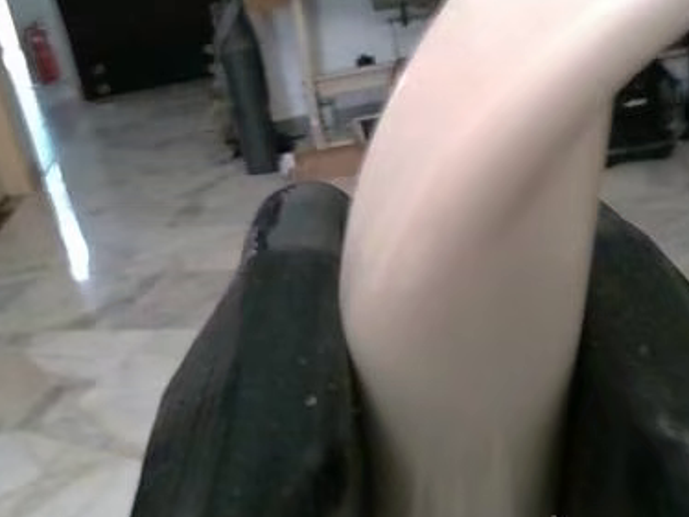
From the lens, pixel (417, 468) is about 6.7 centimetres away.
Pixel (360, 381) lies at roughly 6.3 centimetres from the camera.
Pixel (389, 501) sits 6.9 centimetres from the camera.
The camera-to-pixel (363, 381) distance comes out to 6.3 centimetres.
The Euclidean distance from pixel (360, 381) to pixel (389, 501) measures 1.4 centimetres.
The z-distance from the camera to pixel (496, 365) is 6.1 centimetres.
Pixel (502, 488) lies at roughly 7.0 centimetres from the camera.
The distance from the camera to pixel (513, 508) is 7.2 centimetres.
